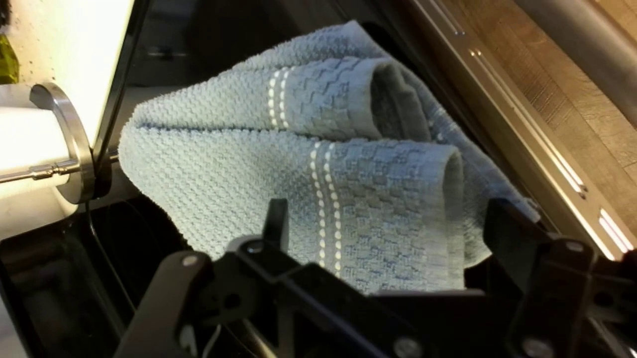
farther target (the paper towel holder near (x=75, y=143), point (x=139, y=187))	paper towel holder near (x=75, y=143)
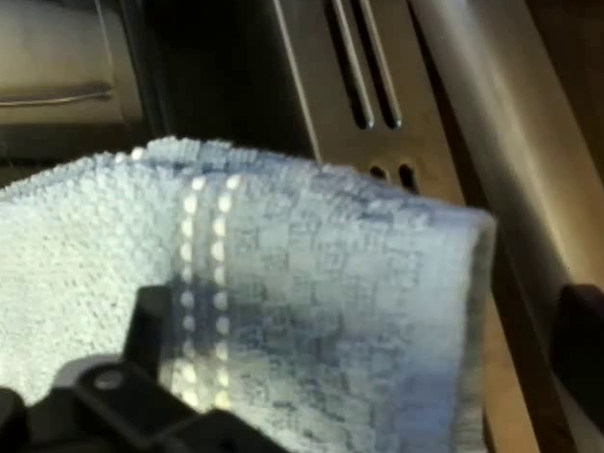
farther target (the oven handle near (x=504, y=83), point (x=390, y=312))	oven handle near (x=504, y=83)
